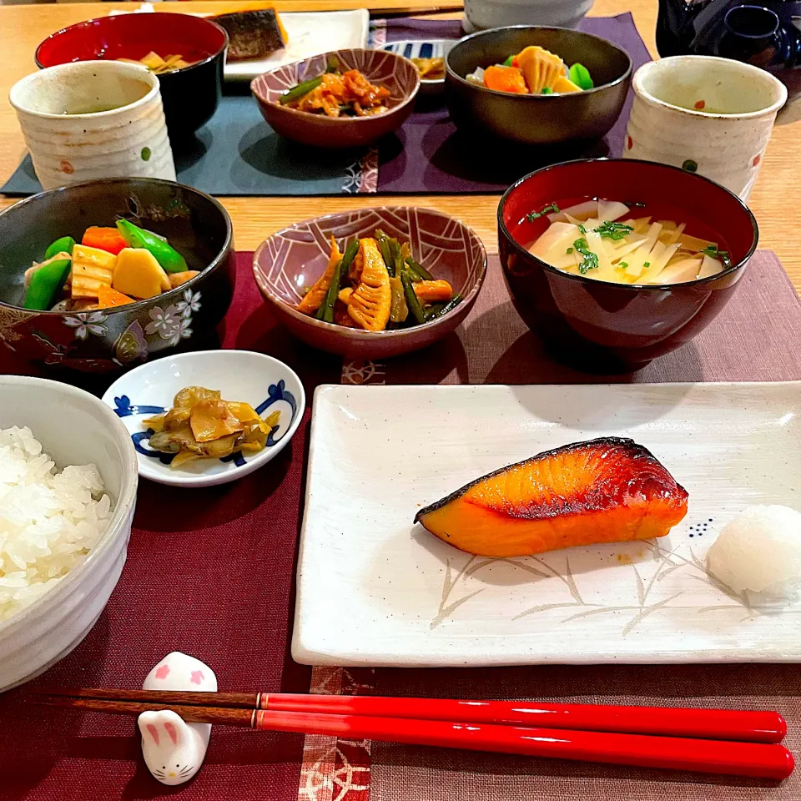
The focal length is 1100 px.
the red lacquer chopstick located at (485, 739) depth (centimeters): 35.3
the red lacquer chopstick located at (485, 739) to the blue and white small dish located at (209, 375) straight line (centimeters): 19.6
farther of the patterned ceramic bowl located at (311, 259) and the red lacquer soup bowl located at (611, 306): patterned ceramic bowl
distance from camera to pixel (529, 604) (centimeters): 38.7
